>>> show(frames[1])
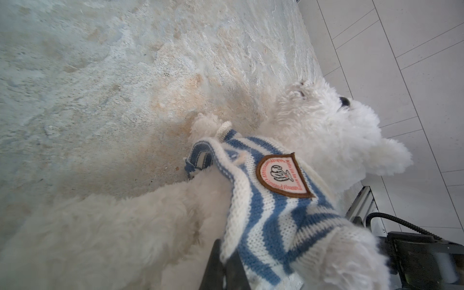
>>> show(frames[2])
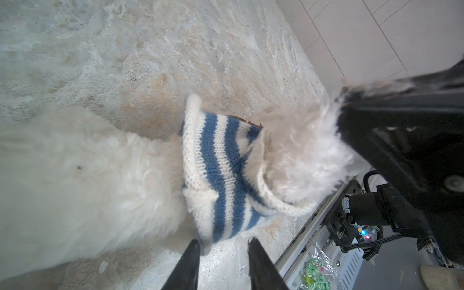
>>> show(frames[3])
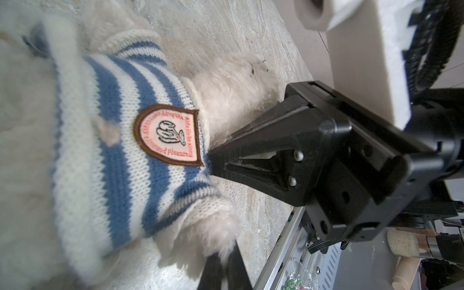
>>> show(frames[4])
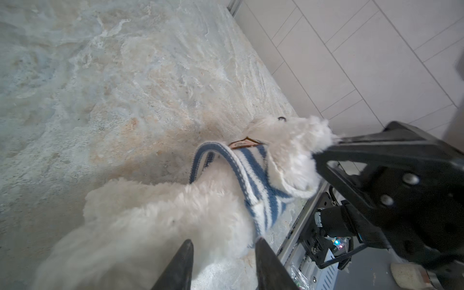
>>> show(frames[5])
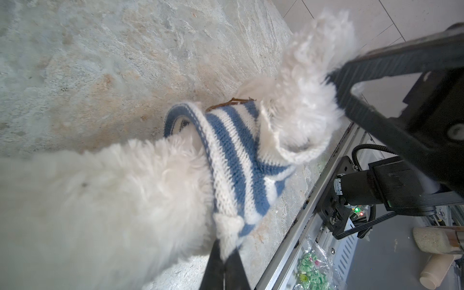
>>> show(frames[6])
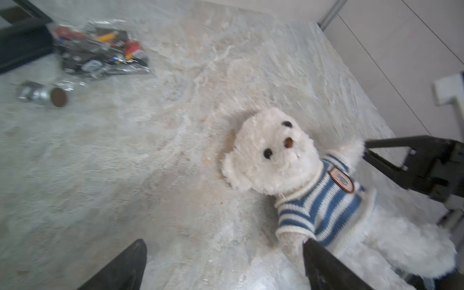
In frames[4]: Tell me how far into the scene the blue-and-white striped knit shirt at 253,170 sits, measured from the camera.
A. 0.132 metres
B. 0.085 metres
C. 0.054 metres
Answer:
A. 0.132 metres
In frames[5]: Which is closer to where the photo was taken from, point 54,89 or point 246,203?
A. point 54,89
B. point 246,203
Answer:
B. point 246,203
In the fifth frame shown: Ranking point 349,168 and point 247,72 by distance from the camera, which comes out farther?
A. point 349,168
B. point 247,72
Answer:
A. point 349,168
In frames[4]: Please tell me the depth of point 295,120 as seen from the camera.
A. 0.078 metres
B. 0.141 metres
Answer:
B. 0.141 metres
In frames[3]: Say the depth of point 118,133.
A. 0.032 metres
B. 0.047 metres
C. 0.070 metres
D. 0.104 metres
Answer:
C. 0.070 metres
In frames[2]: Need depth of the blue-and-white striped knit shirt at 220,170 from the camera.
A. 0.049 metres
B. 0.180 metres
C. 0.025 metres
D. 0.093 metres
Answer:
D. 0.093 metres
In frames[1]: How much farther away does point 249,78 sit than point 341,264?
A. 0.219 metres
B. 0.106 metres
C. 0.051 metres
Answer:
A. 0.219 metres
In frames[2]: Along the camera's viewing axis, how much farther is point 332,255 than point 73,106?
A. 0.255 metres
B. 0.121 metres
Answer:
B. 0.121 metres
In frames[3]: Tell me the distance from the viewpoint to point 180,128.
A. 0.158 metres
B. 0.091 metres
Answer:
B. 0.091 metres
